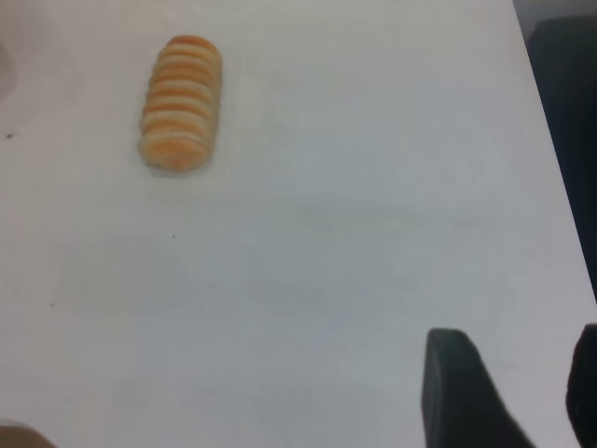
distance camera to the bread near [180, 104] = 49.5 centimetres.
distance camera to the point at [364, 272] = 47.7 centimetres.
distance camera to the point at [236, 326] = 44.1 centimetres.
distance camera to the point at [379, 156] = 54.1 centimetres.
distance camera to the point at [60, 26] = 58.2 centimetres.
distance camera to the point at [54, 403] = 39.9 centimetres.
